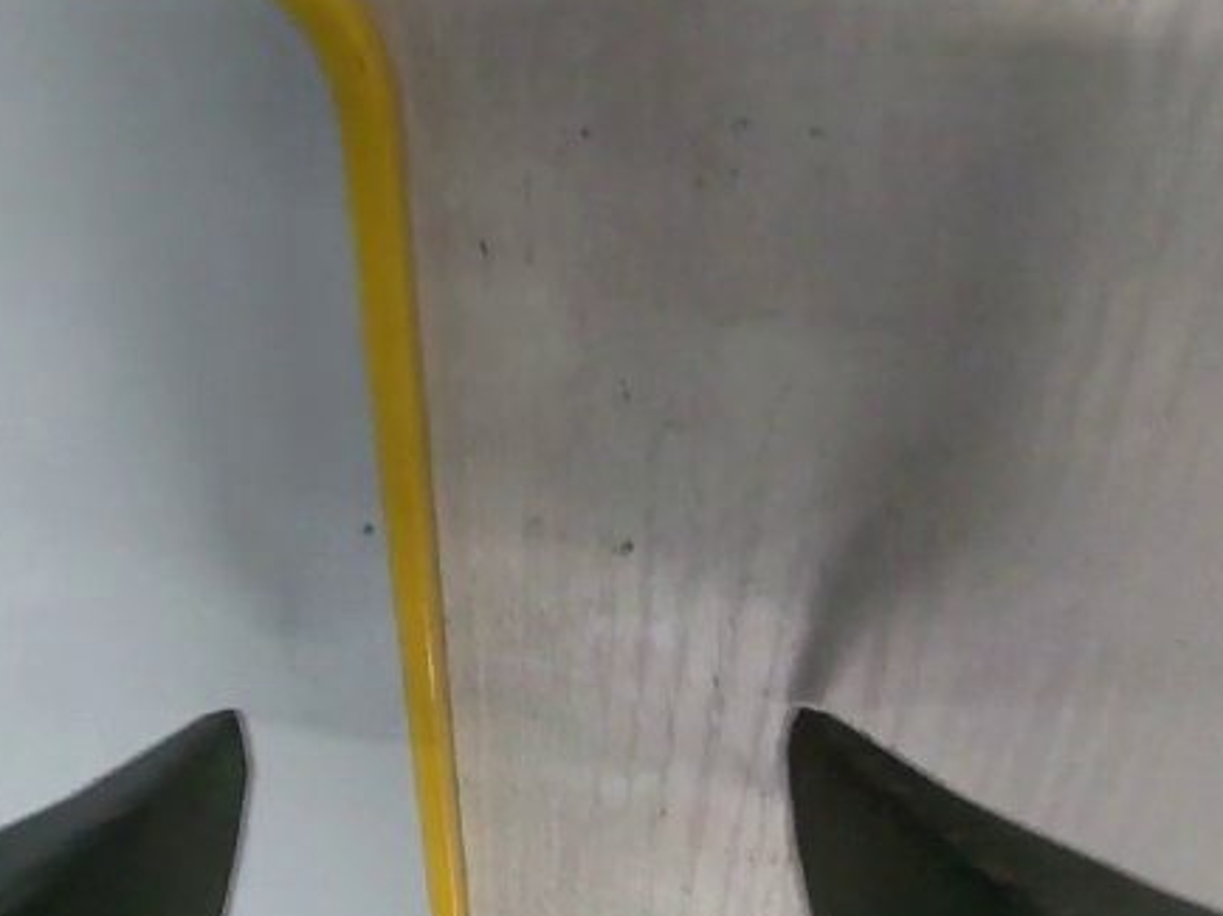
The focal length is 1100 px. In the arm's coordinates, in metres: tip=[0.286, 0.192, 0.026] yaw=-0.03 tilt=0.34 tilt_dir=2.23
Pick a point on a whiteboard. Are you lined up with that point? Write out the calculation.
Whiteboard: pixel (23, 449)
Spot straight below the gripper: (539, 669)
Gap right in the picture: about -0.075 m
Gap up in the picture: about 0.029 m
Picture right, in the arm's axes = (cos(yaw), sin(yaw)) = (cos(-0.03), sin(-0.03)) = (1.000, -0.030)
Picture up, in the arm's axes = (-sin(yaw), cos(yaw)) = (0.030, 1.000)
Move = gap right * picture right + gap up * picture up = -0.075 * (1.000, -0.030) + 0.029 * (0.030, 1.000) = (-0.074, 0.031) m
New position = tip + move = (0.286, 0.192) + (-0.074, 0.031) = (0.212, 0.223) m
Length of the move = sqrt((-0.074)^2 + 0.031^2) = 0.080 m
Lined up (within 0.02 m)? 0.080 >= 0.02, so no
